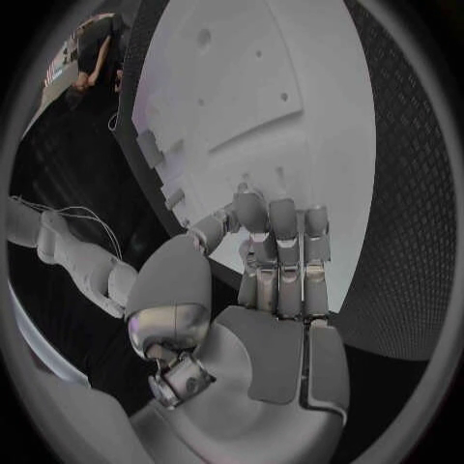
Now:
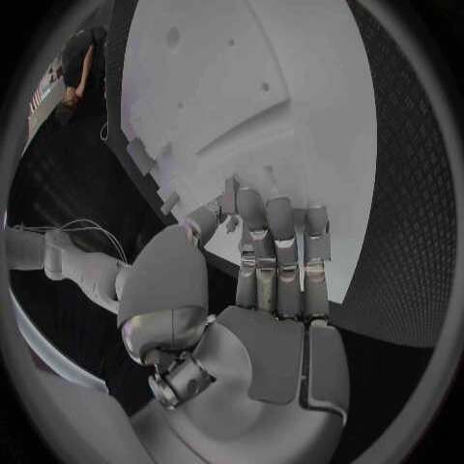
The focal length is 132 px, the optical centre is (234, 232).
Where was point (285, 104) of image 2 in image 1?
[299, 114]
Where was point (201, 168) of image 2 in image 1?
[211, 166]
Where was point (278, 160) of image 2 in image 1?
[289, 163]
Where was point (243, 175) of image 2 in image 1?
[254, 175]
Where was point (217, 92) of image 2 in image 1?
[238, 95]
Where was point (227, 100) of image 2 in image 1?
[247, 103]
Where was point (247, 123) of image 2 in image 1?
[263, 127]
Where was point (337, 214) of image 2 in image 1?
[339, 218]
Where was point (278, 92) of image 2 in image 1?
[295, 102]
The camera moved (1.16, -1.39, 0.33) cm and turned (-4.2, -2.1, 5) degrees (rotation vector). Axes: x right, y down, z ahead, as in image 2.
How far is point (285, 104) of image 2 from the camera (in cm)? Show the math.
Same point in image 1: (299, 114)
Lens distortion: too large to triangulate
Depth ≈ 6.9 cm
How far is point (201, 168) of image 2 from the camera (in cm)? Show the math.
Same point in image 1: (211, 166)
Lens distortion: too large to triangulate
Depth ≈ 15.9 cm
